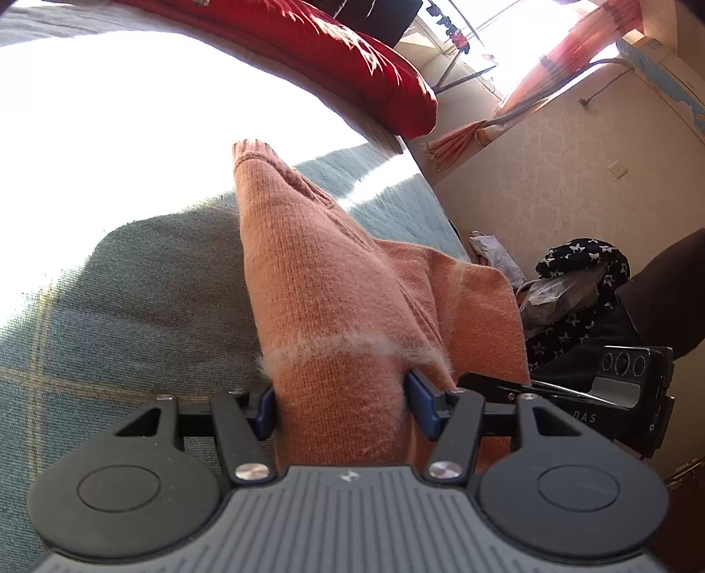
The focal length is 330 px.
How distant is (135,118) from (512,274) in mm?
1365

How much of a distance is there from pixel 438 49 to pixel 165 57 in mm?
2611

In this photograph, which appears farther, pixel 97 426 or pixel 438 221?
pixel 438 221

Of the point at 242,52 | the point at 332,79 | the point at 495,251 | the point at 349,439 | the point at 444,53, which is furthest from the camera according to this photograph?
the point at 444,53

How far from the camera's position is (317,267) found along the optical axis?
129mm

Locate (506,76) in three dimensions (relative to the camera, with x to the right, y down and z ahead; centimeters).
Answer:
(105.3, -148.6, 165.8)

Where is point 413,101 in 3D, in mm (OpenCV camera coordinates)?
(184, -561, 814)

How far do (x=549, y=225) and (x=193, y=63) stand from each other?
1.62 metres

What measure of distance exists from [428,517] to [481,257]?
4.344 feet

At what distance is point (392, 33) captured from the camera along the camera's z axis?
1504 mm

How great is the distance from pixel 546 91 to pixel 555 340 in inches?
56.79

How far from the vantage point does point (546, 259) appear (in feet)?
3.35

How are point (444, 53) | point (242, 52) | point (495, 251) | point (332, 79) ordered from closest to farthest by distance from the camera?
point (242, 52) < point (332, 79) < point (495, 251) < point (444, 53)

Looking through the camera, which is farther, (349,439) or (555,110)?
(555,110)

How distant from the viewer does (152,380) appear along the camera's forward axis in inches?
5.73

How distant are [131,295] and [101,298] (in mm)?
20

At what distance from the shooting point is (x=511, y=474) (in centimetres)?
5.5

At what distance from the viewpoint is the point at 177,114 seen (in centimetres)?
27.3

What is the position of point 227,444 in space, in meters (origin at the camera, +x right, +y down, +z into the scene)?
(-0.029, 0.035, 0.070)

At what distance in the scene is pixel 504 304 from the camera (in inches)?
10.38

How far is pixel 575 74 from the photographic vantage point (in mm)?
1245

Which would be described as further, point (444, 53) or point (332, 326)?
point (444, 53)

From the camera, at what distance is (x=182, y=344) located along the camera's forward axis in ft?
0.56
